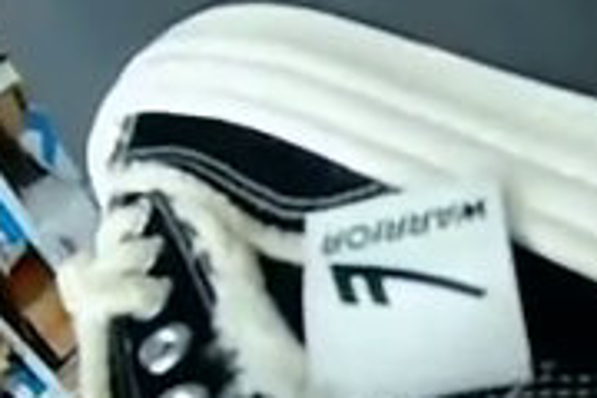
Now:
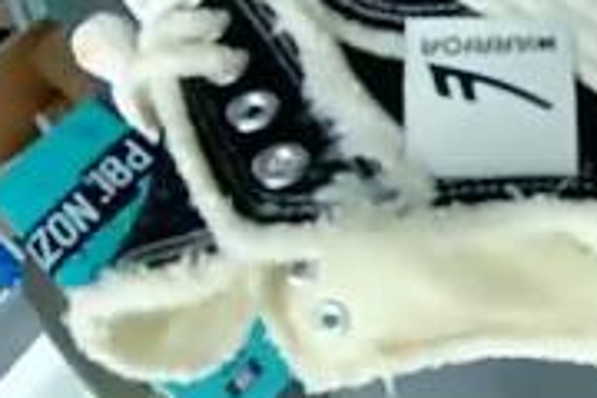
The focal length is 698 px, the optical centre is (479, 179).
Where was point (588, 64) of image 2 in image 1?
[538, 224]
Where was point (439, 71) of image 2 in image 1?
[342, 272]
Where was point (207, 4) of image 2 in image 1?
[147, 232]
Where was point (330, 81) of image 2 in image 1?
[237, 303]
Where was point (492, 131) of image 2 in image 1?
[411, 338]
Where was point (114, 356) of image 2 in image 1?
out of view
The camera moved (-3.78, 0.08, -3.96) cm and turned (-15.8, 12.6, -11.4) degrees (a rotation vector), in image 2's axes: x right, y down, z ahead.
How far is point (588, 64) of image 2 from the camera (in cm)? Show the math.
Same point in image 1: (538, 224)
Lens distortion: small
Corrected for the turn = (538, 224) rotated by (15.8, -12.6, 11.4) degrees = (393, 25)
Disparity in x = 393 - 588 = -195 px
Pixels from centre = 393 - 479 = -86 px
Depth = (focal length × move right - pixels from centre × move ahead) / disparity = (698 × (-3.78) - (-86) × (-3.96)) / (-195) = (-2638.44 - 340.56) / (-195) = -2979 / (-195) = 15.3 cm
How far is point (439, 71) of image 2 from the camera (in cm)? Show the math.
Same point in image 1: (342, 272)
Lens distortion: small
Corrected for the turn = (342, 272) rotated by (15.8, -12.6, 11.4) degrees = (174, 31)
Disparity in x = 174 - 439 = -265 px
Pixels from centre = 174 - 479 = -305 px
Depth = (focal length × move right - pixels from centre × move ahead) / disparity = (698 × (-3.78) - (-305) × (-3.96)) / (-265) = (-2638.44 - 1207.8) / (-265) = -3846.24 / (-265) = 14.5 cm
